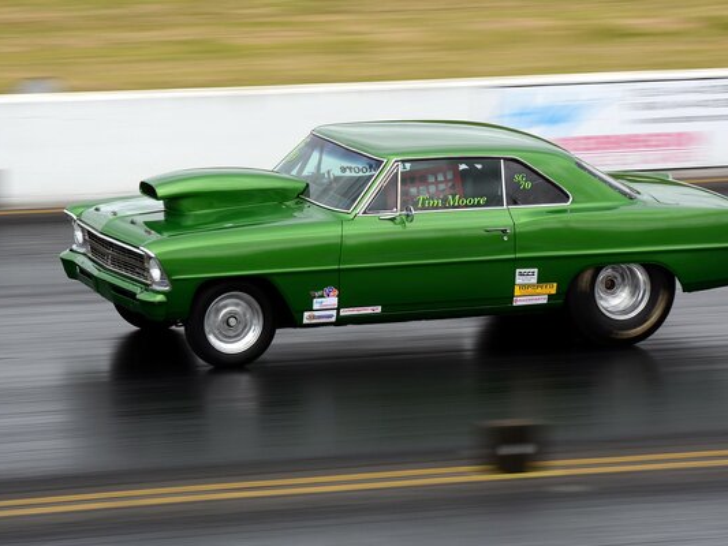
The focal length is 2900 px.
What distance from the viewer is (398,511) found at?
14.8 meters

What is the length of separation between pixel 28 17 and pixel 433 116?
65.0ft

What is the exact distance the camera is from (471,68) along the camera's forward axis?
46088mm

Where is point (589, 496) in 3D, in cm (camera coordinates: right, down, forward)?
(119, 118, 1532)

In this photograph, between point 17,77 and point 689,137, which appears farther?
point 17,77

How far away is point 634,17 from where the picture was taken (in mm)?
53077

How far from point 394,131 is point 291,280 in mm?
2405

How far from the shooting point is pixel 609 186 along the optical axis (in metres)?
20.7

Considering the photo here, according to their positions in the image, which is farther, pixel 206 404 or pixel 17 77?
pixel 17 77

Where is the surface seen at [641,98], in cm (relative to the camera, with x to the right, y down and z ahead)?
(317, -199, 3311)

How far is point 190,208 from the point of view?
1933cm

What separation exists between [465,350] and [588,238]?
4.46ft

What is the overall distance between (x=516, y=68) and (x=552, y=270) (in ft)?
86.9

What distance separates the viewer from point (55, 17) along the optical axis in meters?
51.0

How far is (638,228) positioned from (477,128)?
177 cm

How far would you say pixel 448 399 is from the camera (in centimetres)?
1848

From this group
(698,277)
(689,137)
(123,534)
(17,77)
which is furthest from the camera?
(17,77)

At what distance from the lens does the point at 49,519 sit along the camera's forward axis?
14.4 m

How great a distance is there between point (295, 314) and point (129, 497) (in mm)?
4187

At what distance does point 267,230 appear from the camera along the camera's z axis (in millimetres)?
18846

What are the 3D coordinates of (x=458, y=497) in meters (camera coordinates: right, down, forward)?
(0.49, 1.18, 15.15)

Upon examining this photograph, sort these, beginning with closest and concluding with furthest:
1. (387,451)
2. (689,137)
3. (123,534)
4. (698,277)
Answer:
(123,534)
(387,451)
(698,277)
(689,137)

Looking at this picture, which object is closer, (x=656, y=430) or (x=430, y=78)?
(x=656, y=430)
